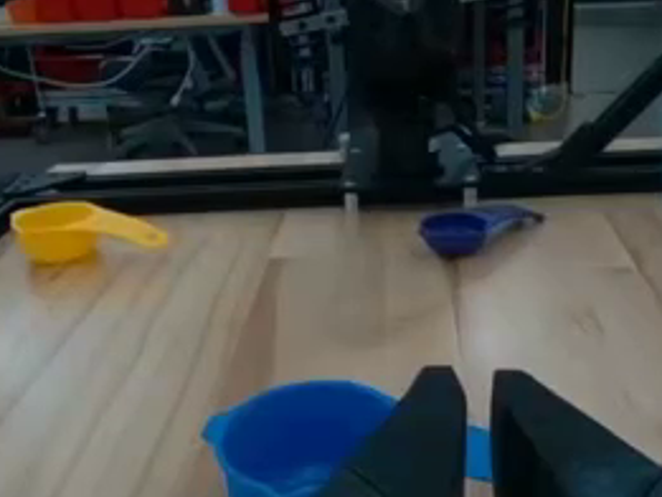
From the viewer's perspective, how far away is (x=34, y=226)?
0.697 meters

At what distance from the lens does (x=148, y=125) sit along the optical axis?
143.96 inches

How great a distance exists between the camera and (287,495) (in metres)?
0.313

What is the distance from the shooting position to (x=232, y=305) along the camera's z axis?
1.911ft

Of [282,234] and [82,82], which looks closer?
[282,234]

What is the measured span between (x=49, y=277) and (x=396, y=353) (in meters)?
0.301

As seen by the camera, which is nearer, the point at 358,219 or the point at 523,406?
the point at 523,406

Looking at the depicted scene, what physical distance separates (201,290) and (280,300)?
64mm

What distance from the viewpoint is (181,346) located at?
0.533 meters

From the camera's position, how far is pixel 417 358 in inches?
19.35

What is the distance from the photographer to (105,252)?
0.697m

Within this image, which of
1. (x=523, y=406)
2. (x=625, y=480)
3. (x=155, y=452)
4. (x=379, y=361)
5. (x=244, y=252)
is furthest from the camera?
(x=244, y=252)

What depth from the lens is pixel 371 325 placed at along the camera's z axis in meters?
0.536

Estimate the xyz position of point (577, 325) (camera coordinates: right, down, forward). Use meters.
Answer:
(0.157, 0.049, 0.511)

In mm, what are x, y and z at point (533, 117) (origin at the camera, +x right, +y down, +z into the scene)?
(932, -598, 3706)

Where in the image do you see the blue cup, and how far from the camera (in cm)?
(298, 450), 38.4 cm

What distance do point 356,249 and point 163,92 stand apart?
309.9cm

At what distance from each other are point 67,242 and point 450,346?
1.123 feet
